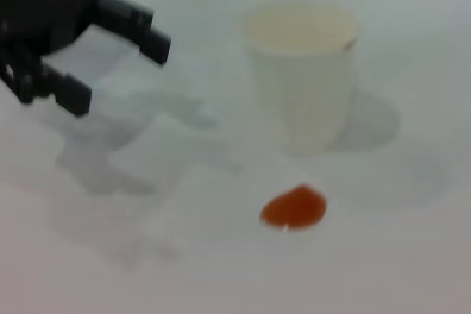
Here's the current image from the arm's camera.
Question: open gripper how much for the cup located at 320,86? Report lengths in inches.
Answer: 2.4 inches

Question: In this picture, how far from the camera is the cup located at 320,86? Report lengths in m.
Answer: 0.427 meters

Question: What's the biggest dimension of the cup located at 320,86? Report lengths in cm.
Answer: 9.9 centimeters

